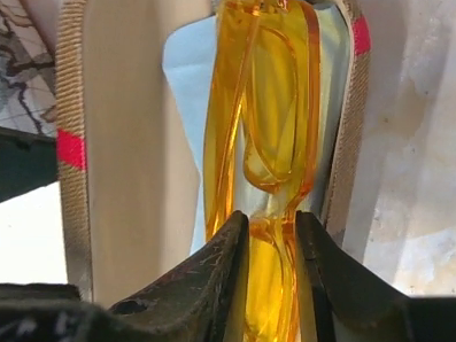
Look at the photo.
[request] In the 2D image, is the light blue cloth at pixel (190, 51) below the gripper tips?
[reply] No.
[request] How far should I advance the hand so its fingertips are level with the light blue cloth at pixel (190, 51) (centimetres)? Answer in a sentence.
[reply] Along the tool axis, the light blue cloth sits beyond the tool tip by 4.3cm.
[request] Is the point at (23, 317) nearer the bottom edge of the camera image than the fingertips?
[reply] Yes.
